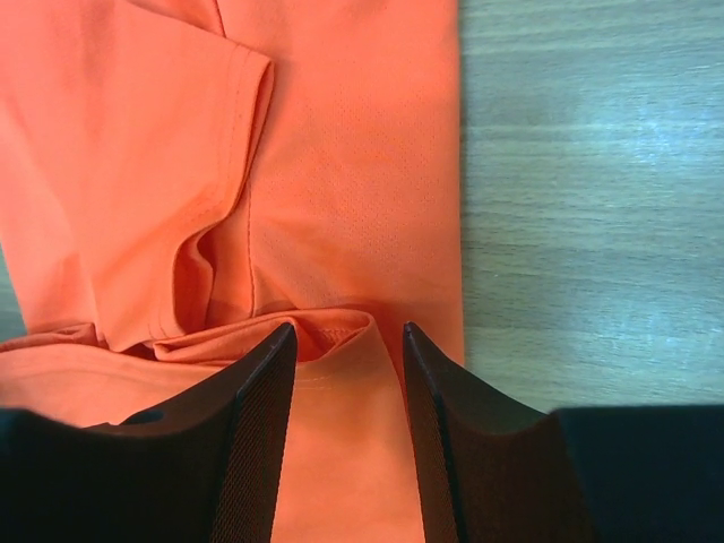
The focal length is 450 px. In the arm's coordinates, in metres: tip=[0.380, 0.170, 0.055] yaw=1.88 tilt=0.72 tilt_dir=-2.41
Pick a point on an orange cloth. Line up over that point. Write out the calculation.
Orange cloth: at (227, 170)
Where the gripper would land: (371, 310)
Offset right in the picture ≈ -0.058 m
Offset up in the picture ≈ 0.054 m
Picture right, in the arm's axes = (cos(yaw), sin(yaw)) = (cos(1.88), sin(1.88)) = (-0.304, 0.953)
Picture up, in the arm's axes = (-sin(yaw), cos(yaw)) = (-0.953, -0.304)
Move = offset right × picture right + offset up × picture up = -0.058 × (-0.304, 0.953) + 0.054 × (-0.953, -0.304) = (-0.034, -0.072) m
Goal = tip + move = (0.380, 0.170) + (-0.034, -0.072) = (0.346, 0.098) m
Length of the move = √((-0.034)² + (-0.072)²) = 0.080 m
Lined up to begin with (within 0.02 m)? 0.080 ≥ 0.02, so no
